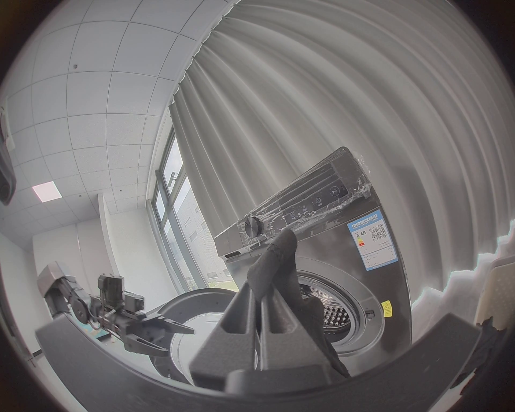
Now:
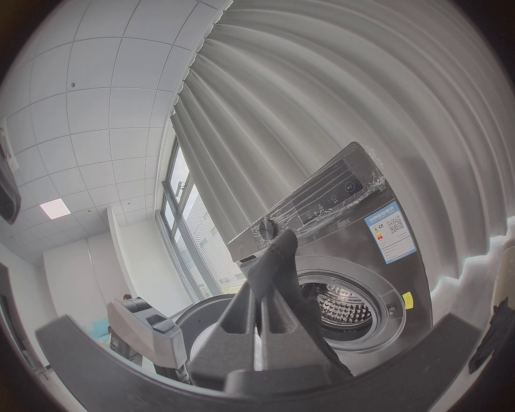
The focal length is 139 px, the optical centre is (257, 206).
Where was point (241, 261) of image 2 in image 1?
[226, 257]
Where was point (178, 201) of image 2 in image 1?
[170, 192]
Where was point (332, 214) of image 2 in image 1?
[316, 217]
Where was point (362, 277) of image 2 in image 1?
[342, 281]
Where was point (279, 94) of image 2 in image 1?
[279, 93]
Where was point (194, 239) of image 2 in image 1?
[184, 231]
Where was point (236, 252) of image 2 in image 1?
[222, 247]
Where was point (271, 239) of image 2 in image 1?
[255, 236]
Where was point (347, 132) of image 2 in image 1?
[341, 136]
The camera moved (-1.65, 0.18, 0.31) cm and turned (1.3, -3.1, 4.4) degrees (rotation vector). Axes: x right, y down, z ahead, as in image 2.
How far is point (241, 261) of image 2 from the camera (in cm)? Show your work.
Same point in image 1: (226, 257)
Lens distortion: small
With the camera's turn undone = (226, 257) rotated by (-1.3, 3.1, -4.4) degrees = (238, 262)
Disparity in x = 238 - 241 = -3 px, too small to triangulate
Depth by eye ≈ 53.9 cm
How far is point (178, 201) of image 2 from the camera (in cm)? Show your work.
Same point in image 1: (170, 192)
Lens distortion: too large to triangulate
Depth by eye ≈ 257.6 cm
